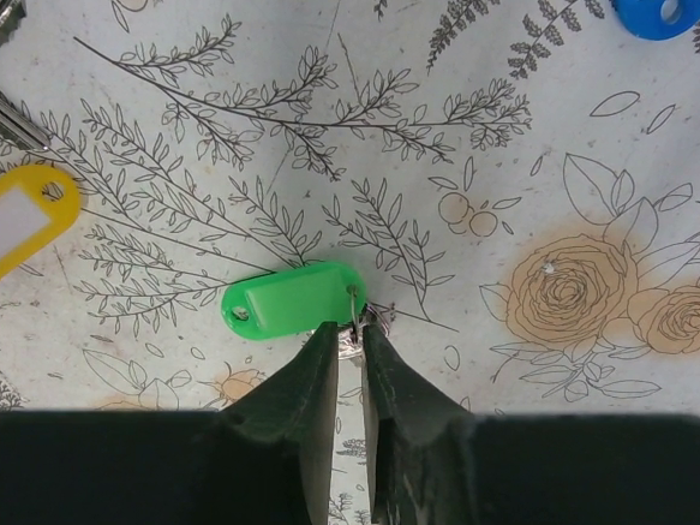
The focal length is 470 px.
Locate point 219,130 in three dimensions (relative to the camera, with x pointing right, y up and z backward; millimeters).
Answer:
(-37, 37, -132)

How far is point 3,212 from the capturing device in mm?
131

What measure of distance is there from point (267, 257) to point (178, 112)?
49 mm

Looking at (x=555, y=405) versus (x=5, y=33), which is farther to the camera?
(x=555, y=405)

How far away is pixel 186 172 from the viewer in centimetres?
13.8

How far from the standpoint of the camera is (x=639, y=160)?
0.131 meters

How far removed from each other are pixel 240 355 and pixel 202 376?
0.019 m

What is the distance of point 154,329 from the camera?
0.531 ft

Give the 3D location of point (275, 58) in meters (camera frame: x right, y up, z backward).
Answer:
(-0.019, 0.053, -0.124)

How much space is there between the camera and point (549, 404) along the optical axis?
16.9 cm

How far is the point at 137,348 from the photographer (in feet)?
0.544

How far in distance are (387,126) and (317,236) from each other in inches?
1.51

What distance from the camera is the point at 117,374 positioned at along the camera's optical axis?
0.562 feet

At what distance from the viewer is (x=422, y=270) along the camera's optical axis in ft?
0.486

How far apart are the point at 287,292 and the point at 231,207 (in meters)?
0.031

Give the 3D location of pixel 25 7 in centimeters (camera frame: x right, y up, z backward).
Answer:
(-8.3, 6.5, -12.1)

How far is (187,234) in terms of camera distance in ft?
0.479

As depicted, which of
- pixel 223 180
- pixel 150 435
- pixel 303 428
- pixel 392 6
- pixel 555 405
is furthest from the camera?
pixel 555 405

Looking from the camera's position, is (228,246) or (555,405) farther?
(555,405)

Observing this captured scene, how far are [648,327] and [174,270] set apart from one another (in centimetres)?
15.7

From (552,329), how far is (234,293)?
10.6cm

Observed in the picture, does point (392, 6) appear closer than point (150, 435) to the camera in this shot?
No

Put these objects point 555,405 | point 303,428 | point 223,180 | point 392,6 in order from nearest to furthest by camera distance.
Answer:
point 303,428, point 392,6, point 223,180, point 555,405
